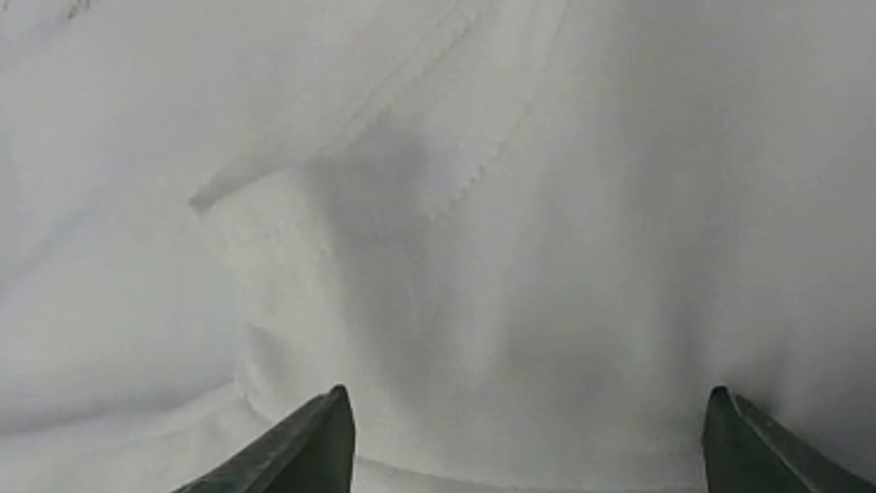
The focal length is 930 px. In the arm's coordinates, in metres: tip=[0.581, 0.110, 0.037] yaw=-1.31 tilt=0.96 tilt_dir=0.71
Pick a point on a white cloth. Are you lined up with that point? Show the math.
White cloth: pixel (825, 65)
Spot straight below the gripper: (575, 402)
Gap right in the picture: about 0.043 m
Gap up in the picture: about 0.053 m
Picture right, in the arm's axes = (cos(yaw), sin(yaw)) = (cos(-1.31), sin(-1.31)) = (0.258, -0.966)
Picture up, in the arm's axes = (-sin(yaw), cos(yaw)) = (0.966, 0.258)
Move = gap right * picture right + gap up * picture up = 0.043 * (0.258, -0.966) + 0.053 * (0.966, 0.258) = (0.062, -0.028) m
Goal = tip + move = (0.581, 0.110) + (0.062, -0.028) = (0.643, 0.082) m
Distance to move = sqrt(0.062^2 + (-0.028)^2) = 0.068 m
Lined up (within 0.02 m)? 0.068 >= 0.02, so no
